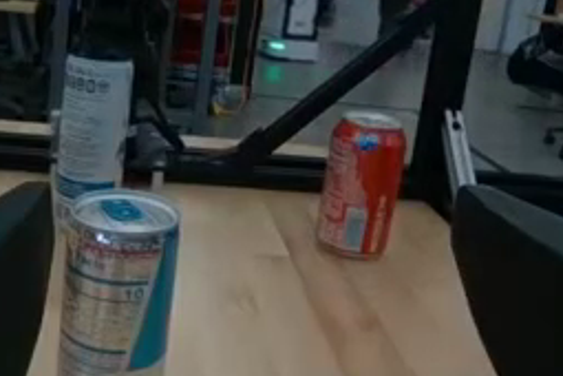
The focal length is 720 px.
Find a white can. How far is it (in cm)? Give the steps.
Location: (124, 235)
Edges: (61, 329), (167, 335)
Size in the image = sqrt((167 - 61)**2 + (335 - 329)**2) = 106 px
Real size ~ 4.9 cm
Distance = focal length * real size / size in the image = 720 * 4.9 / 106 = 33.3 cm
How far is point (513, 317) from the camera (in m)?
0.092
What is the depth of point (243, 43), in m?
3.858
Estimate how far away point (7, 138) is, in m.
0.789
